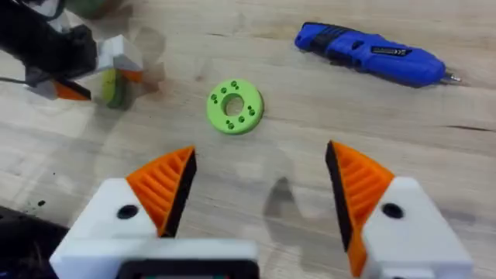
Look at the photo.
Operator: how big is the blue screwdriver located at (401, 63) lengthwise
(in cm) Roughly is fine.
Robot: 23 cm.
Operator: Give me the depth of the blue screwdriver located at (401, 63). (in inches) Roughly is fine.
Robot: 15 in.
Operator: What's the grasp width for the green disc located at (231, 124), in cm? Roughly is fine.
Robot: 9 cm.
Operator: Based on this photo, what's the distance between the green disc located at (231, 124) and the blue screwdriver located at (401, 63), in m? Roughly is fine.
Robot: 0.25 m.
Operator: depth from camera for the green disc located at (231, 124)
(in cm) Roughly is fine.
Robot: 44 cm.
